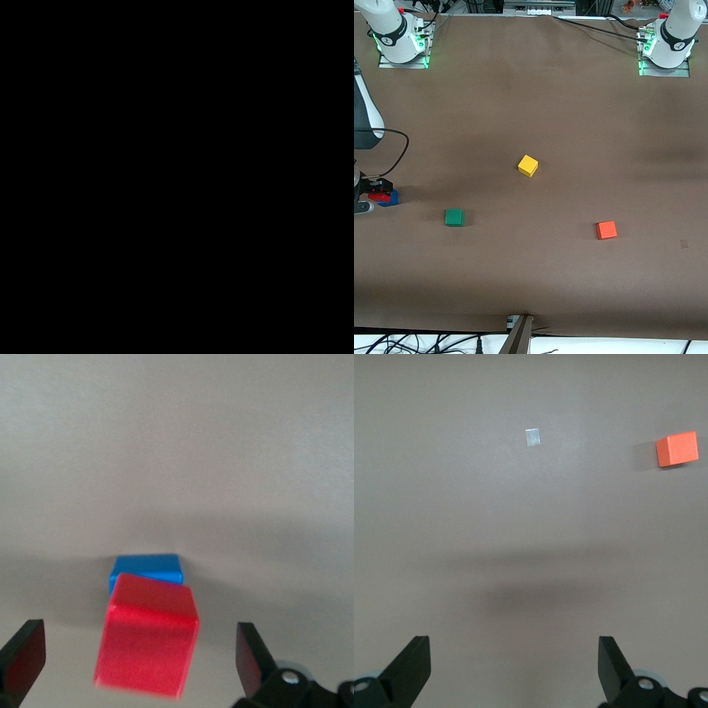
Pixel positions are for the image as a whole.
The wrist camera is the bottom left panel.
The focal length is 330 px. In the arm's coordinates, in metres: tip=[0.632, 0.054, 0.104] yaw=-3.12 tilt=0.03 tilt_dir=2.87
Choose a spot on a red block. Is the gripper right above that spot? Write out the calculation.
Red block: at (147, 645)
Where the gripper would land: (144, 624)
Error right in the picture ≈ 0.002 m
Error up in the picture ≈ -0.013 m
Picture right, in the arm's axes = (cos(yaw), sin(yaw)) = (cos(-3.12), sin(-3.12)) = (-1.000, -0.022)
Picture up, in the arm's axes = (-sin(yaw), cos(yaw)) = (0.022, -1.000)
Move = error right · picture right + error up · picture up = 0.002 · (-1.000, -0.022) + (-0.013) · (0.022, -1.000) = (-0.002, 0.013) m
Target = tip + move = (0.632, 0.054) + (-0.002, 0.013) = (0.630, 0.067) m
Distance to move = √((-0.002)² + 0.013²) = 0.013 m
Lined up (within 0.02 m)? 0.013 < 0.02, so yes
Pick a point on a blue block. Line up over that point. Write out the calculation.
Blue block: at (147, 570)
Where the gripper would land: (144, 624)
Error right in the picture ≈ 0.001 m
Error up in the picture ≈ 0.011 m
Picture right, in the arm's axes = (cos(yaw), sin(yaw)) = (cos(-3.12), sin(-3.12)) = (-1.000, -0.022)
Picture up, in the arm's axes = (-sin(yaw), cos(yaw)) = (0.022, -1.000)
Move = error right · picture right + error up · picture up = 0.001 · (-1.000, -0.022) + 0.011 · (0.022, -1.000) = (-0.001, -0.011) m
Target = tip + move = (0.632, 0.054) + (-0.001, -0.011) = (0.631, 0.043) m
Distance to move = √((-0.001)² + (-0.011)²) = 0.011 m
Already lined up (within 0.02 m)? 0.011 < 0.02, so yes
